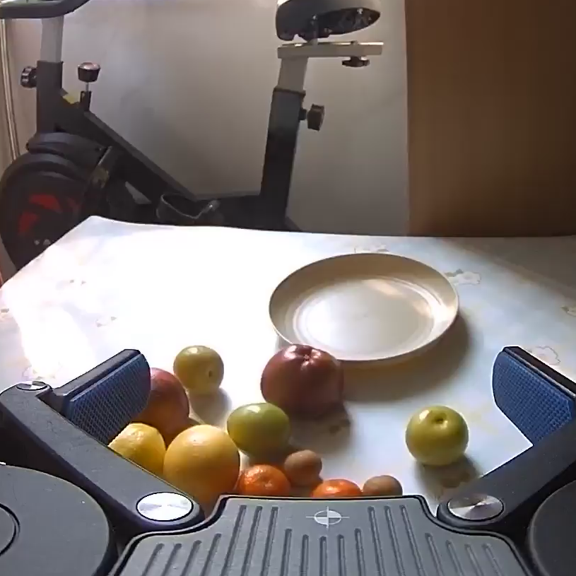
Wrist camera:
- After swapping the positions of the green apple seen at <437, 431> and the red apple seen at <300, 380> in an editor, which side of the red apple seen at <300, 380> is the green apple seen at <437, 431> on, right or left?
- left
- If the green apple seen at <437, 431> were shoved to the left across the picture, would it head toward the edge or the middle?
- the middle
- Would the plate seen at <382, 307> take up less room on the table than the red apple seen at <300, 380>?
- no
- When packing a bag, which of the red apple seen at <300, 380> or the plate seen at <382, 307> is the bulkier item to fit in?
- the plate
